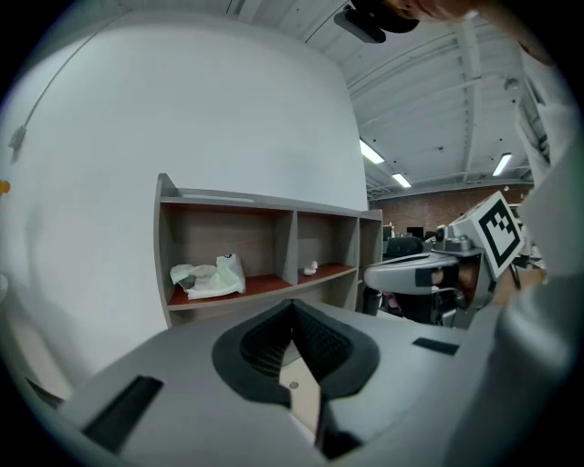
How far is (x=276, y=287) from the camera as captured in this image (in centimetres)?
35.1

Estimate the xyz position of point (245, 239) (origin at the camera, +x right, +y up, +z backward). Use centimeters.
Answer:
(-15.0, -1.9, -42.0)

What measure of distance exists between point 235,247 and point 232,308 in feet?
0.656

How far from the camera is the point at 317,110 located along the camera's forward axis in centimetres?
59.9

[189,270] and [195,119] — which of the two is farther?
[195,119]

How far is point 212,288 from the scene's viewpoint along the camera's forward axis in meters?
0.258

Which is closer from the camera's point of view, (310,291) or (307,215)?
(307,215)

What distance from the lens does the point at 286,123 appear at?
50.0 cm

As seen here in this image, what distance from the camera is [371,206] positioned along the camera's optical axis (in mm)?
5028

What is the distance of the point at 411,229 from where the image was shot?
392.7cm

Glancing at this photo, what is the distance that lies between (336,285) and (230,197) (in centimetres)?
57.7

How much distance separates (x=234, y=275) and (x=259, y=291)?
80 mm

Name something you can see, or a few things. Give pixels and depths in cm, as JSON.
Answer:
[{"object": "crumpled white bag", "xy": [208, 277], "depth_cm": 25.9}]

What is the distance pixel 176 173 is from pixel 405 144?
352.7 cm

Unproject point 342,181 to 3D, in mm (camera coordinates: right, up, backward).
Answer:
(269, 282, -690)

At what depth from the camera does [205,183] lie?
35.7 centimetres

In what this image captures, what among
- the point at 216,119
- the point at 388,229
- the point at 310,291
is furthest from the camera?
the point at 388,229

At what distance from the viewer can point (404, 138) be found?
1.844 meters
